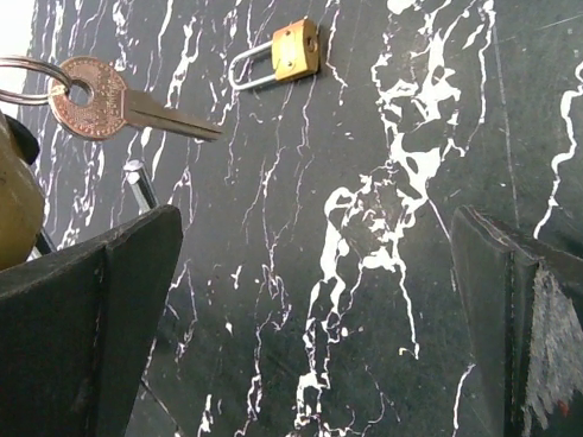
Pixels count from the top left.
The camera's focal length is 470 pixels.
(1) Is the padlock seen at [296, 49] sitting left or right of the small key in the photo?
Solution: Right
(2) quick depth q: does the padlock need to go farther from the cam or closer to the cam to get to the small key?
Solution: Closer
